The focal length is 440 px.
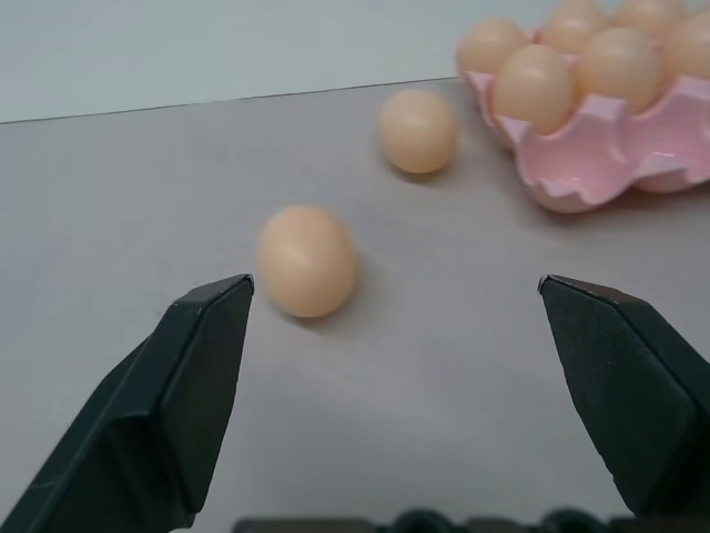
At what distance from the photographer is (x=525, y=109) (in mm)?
211

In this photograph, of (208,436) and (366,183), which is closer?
(208,436)

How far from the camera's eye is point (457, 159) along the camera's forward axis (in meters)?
0.237

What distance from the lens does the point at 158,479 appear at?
6.5cm

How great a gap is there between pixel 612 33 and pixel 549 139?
0.063m

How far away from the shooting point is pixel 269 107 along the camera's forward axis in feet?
0.907

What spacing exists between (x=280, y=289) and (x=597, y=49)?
19.4cm

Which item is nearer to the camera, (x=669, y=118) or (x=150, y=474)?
(x=150, y=474)

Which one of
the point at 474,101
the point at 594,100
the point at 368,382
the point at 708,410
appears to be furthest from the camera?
the point at 474,101

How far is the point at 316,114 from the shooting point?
26.8 centimetres

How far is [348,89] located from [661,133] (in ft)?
0.581

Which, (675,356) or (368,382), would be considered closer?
(675,356)

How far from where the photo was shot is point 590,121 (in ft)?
0.668

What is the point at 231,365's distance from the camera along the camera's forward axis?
0.086 m

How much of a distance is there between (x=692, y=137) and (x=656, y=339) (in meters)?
0.191

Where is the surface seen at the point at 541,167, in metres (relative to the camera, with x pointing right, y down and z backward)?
(0.090, -0.048, -0.208)

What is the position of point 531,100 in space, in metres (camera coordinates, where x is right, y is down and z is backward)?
(0.086, -0.080, -0.209)

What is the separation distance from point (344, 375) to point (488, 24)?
0.206m

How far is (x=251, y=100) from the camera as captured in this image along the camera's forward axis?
11.10 inches

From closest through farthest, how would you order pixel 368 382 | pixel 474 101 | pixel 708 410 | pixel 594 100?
pixel 708 410
pixel 368 382
pixel 594 100
pixel 474 101

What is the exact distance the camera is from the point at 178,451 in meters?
0.063

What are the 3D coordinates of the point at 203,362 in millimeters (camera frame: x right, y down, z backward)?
(-25, 16, -72)

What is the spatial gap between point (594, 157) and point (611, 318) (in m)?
0.160
